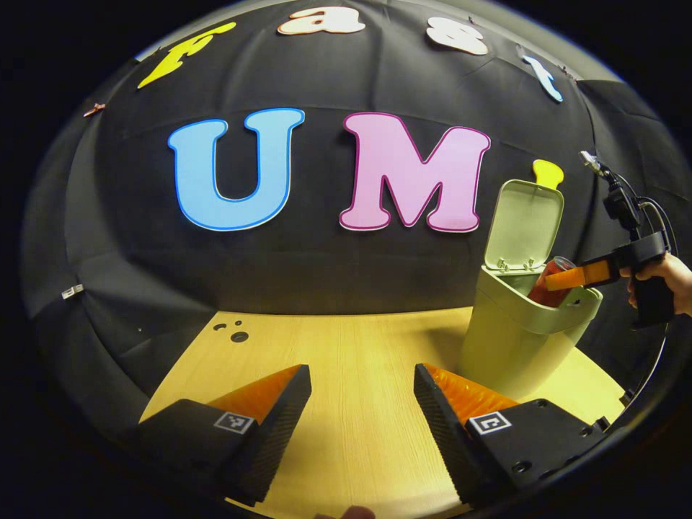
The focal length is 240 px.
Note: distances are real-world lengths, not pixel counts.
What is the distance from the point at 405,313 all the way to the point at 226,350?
21.22 inches

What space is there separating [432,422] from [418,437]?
0.333 metres

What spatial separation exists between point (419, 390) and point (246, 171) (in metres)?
0.508

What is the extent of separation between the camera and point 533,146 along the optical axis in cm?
41.6

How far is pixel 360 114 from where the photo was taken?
0.398m

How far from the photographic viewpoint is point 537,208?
0.335 m

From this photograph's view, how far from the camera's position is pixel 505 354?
28.6 cm

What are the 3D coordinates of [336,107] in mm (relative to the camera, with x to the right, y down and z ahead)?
(-26, -361, 387)

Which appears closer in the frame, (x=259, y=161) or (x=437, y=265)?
(x=259, y=161)

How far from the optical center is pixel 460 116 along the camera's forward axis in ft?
1.316

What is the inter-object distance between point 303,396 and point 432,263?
53.3 centimetres

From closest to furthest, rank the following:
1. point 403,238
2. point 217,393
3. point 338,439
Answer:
point 338,439 → point 217,393 → point 403,238

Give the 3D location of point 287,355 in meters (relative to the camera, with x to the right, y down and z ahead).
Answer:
(-0.151, 0.271, 0.520)

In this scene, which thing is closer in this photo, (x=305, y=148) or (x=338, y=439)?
(x=338, y=439)

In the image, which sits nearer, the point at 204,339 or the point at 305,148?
the point at 305,148

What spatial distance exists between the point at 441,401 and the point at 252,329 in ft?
2.112

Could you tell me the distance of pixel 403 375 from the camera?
0.453 metres

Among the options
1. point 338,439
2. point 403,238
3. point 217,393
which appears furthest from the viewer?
point 403,238

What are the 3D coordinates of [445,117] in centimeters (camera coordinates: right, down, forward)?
(22.3, -37.9, 40.3)

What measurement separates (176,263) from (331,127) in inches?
21.52

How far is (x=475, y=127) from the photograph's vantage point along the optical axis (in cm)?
41.2

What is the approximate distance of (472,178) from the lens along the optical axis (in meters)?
0.471

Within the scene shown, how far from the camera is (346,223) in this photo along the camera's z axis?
51.4cm
